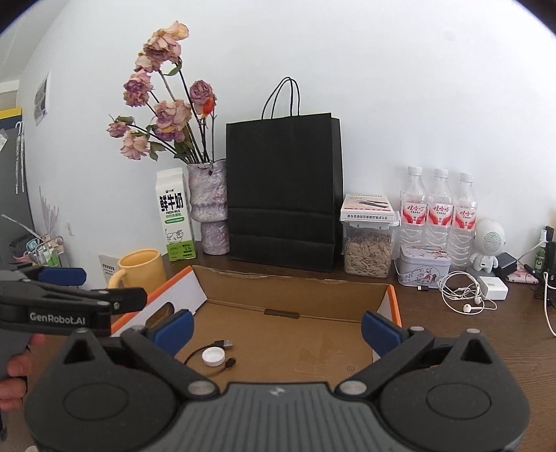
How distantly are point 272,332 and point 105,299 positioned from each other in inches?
10.48

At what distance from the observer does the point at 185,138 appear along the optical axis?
0.523 metres

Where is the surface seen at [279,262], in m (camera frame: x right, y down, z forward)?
(0.001, 0.026, 0.585)

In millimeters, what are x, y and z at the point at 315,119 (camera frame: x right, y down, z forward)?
(70, -249, 444)

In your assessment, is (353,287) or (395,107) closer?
(353,287)

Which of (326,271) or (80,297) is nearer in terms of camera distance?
(80,297)

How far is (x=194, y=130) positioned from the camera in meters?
0.611

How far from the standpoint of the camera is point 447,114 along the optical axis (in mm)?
420

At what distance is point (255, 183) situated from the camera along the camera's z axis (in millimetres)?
548

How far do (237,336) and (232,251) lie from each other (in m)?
0.302

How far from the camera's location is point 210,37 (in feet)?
1.797

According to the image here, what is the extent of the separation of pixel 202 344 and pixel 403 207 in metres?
0.463

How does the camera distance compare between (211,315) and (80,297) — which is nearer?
(80,297)

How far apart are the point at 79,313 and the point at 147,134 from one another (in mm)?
563

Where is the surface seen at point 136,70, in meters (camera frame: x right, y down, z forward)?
(-0.329, -0.416, 0.418)

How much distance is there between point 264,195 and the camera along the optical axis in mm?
548

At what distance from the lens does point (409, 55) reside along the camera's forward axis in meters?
0.401

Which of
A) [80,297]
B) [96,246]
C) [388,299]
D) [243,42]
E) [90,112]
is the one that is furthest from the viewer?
[96,246]

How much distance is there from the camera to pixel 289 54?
19.78 inches

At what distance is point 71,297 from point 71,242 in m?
1.701

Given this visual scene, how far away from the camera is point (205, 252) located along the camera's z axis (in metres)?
0.672

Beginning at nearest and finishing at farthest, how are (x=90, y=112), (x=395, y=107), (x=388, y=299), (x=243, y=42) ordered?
(x=388, y=299), (x=395, y=107), (x=243, y=42), (x=90, y=112)

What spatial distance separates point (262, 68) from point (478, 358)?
700mm
